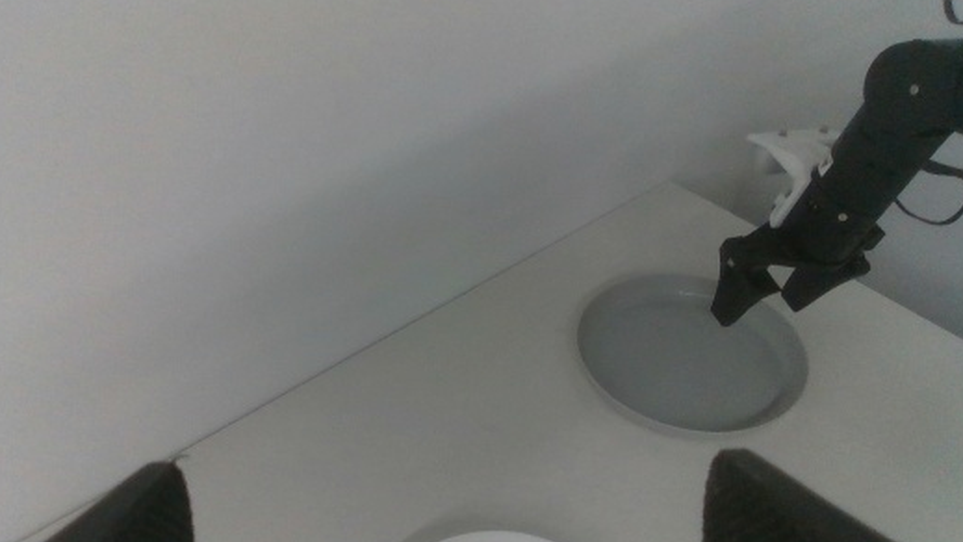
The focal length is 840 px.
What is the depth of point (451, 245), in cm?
75.7
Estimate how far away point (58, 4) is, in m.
0.430
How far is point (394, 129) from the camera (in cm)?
63.6
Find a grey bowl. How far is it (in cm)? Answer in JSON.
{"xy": [691, 349], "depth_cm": 73.6}
